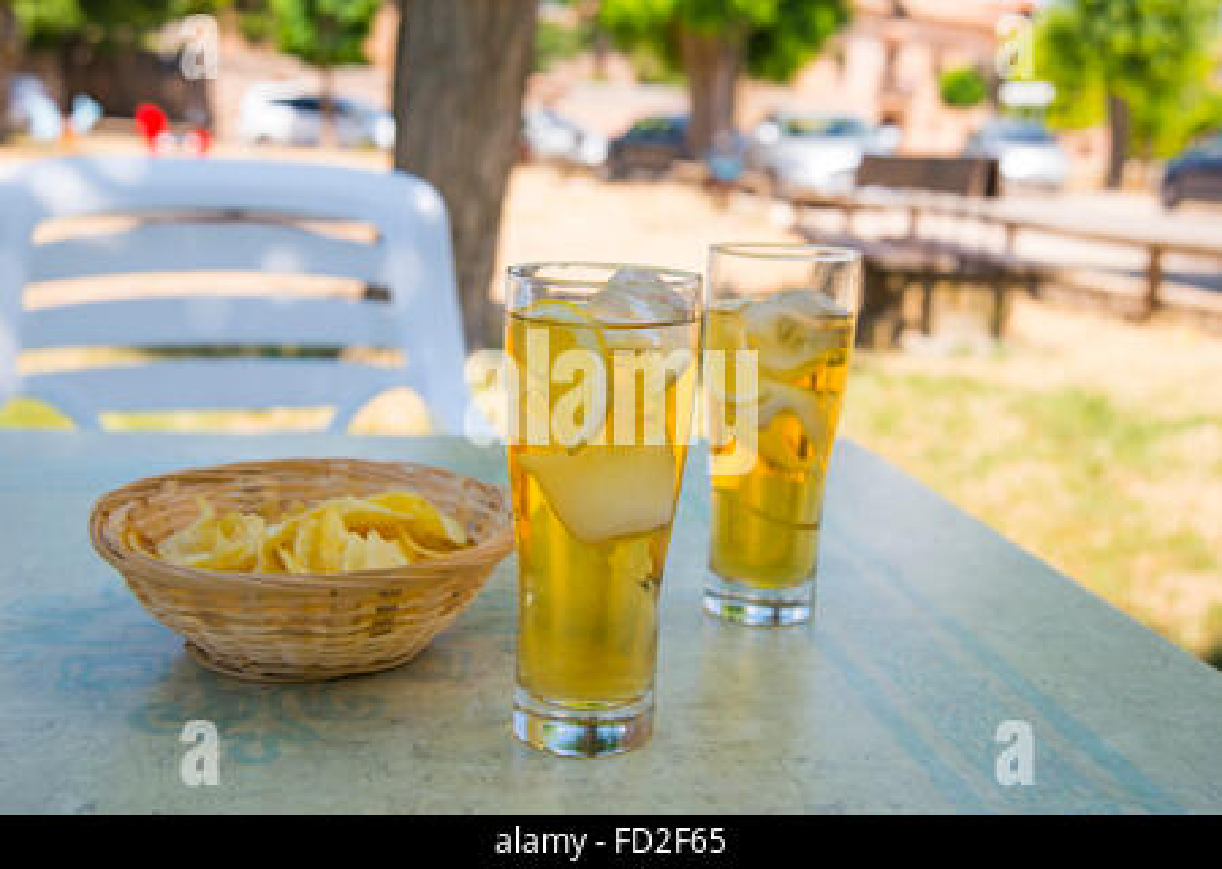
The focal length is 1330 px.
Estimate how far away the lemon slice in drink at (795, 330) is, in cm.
95.9
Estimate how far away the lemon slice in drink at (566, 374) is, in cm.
72.5
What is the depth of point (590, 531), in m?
0.75
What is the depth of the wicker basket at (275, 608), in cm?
79.7
